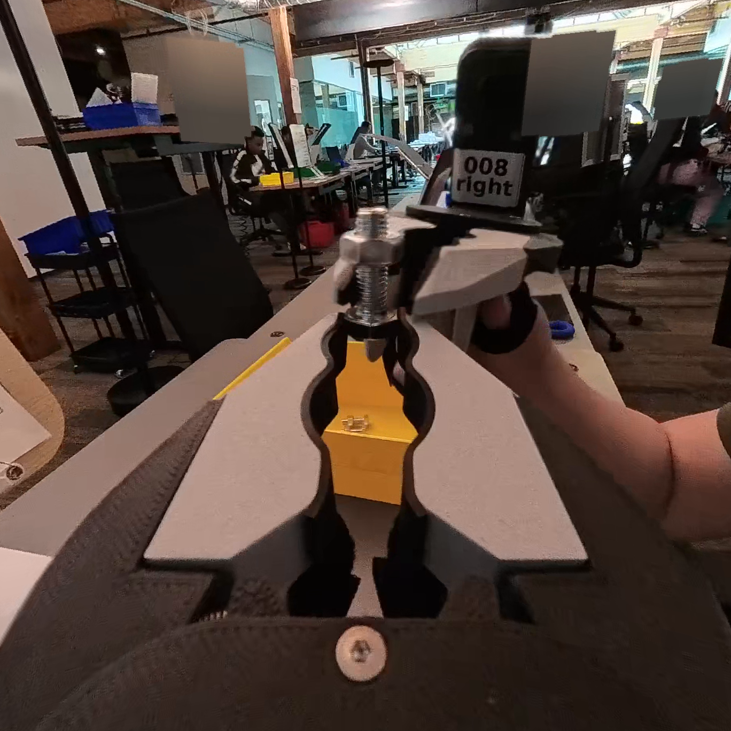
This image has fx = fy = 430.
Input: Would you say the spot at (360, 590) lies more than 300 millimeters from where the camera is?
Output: Yes.
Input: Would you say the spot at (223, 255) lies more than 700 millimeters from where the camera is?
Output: Yes.
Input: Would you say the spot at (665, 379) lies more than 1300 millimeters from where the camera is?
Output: Yes.
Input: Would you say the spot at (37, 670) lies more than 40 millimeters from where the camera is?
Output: Yes.
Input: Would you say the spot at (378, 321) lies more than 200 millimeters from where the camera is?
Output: No.
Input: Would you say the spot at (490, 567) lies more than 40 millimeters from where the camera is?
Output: Yes.
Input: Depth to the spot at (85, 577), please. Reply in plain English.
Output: Roughly 64 millimeters.
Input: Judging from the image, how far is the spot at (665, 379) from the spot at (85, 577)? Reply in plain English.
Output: My estimate is 2309 millimeters.
